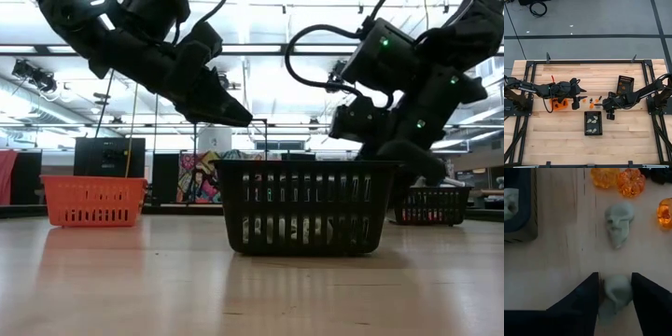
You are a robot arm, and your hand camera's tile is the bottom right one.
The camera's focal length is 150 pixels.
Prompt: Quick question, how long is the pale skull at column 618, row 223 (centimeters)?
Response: 3 centimeters.

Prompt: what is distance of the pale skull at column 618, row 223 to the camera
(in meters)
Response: 0.10 meters.

